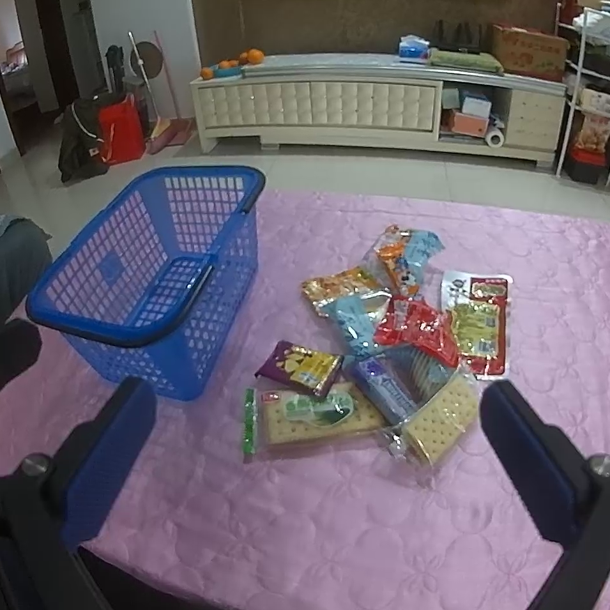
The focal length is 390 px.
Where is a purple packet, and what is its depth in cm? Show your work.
Position in the image: (298, 368)
Edges: (266, 359), (338, 379)
Size in the image = √((338 − 266)² + (379 − 359)²) = 75 px
True size ≈ 7.2 cm
Distance from the camera = focal length × true size ÷ size in the image = 390 × 7.2 ÷ 75 = 37.4 cm
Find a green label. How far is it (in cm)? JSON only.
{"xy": [314, 416], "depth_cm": 31.6}
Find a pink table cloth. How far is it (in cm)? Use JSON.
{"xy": [602, 346], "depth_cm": 35.6}
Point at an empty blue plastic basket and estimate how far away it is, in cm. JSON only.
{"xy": [151, 276], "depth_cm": 47.7}
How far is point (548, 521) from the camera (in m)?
0.062
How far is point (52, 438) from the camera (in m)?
0.306
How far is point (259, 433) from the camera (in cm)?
32.1
